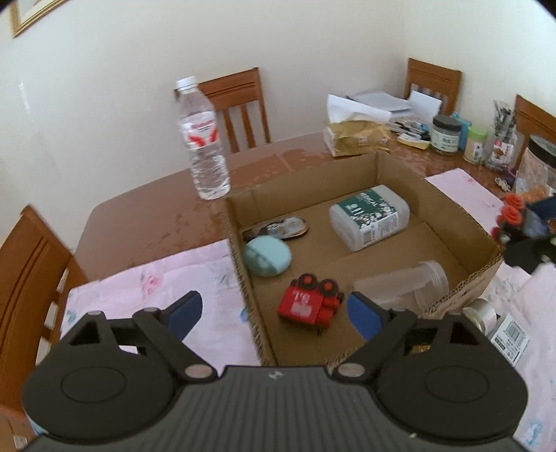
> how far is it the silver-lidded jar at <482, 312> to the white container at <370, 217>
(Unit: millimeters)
165 millimetres.
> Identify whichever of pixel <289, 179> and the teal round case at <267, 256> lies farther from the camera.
Pixel <289, 179>.
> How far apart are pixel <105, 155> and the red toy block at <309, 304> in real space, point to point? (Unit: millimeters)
1245 millimetres.
